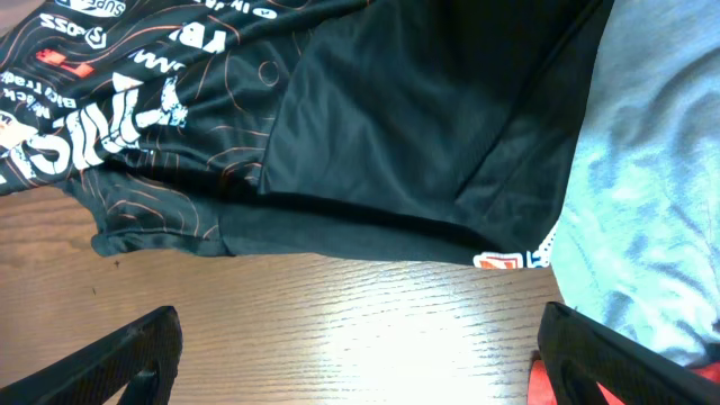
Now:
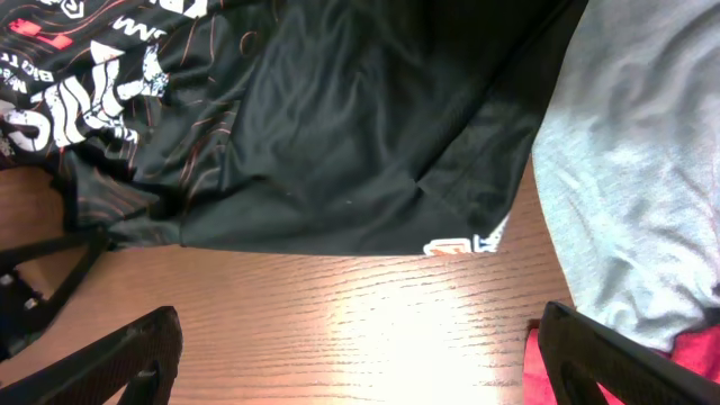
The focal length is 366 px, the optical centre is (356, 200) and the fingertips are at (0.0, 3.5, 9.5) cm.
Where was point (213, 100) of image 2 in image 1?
[234, 127]
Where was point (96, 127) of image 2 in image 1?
[113, 151]
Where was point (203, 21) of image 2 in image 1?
[219, 57]
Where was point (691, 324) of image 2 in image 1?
[693, 359]
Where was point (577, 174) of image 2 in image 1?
[577, 210]
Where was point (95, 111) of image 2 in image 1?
[113, 137]
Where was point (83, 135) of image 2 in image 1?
[102, 158]
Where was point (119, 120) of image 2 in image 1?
[136, 145]
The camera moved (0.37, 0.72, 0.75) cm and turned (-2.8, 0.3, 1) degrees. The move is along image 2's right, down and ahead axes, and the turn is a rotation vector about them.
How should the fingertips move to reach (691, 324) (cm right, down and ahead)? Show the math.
In image 1: (693, 359)
Lens distortion: small
With the camera's turn undone = (693, 359) rotated by (2.8, -0.3, -1) degrees = (686, 332)
Disparity in y = 332 - 324 = 8 px, too small to triangulate
Estimated depth ≈ 17.9 cm
Right of the camera = (x - centre x) · depth / focal length = (691 - 356) · 17.9 / 366 = 16.4 cm
Down from the camera = (y - centre y) · depth / focal length = (324 - 200) · 17.9 / 366 = 6.1 cm
Offset = (right, down, depth) - fingertips = (16.4, 6.1, 17.9) - (0.0, 3.5, 9.5) = (16.4, 2.6, 8.4) cm
Would the fingertips close on that exact spot? no
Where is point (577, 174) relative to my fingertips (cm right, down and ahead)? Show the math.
In image 1: (577, 210)
Lens distortion: small
With the camera's turn undone = (577, 210) rotated by (2.8, -0.3, -1) degrees = (574, 188)
Disparity in y = 188 - 174 = 14 px
Pixels from centre = 188 - 200 = -12 px
Depth = (focal length · move down - pixels from centre · move ahead) / disparity = (366 · 0.72 - (-12) · 0.75) / 14 = (263.52 - (-9)) / 14 = 272.52 / 14 = 19.5 cm
Right of the camera = (x - centre x) · depth / focal length = (577 - 356) · 19.5 / 366 = 11.8 cm
Down from the camera = (y - centre y) · depth / focal length = (174 - 200) · 19.5 / 366 = -1.4 cm
Offset = (right, down, depth) - fingertips = (11.8, -1.4, 19.5) - (0.0, 3.5, 9.5) = (11.8, -4.9, 10.0) cm
Would the fingertips close on that exact spot? no
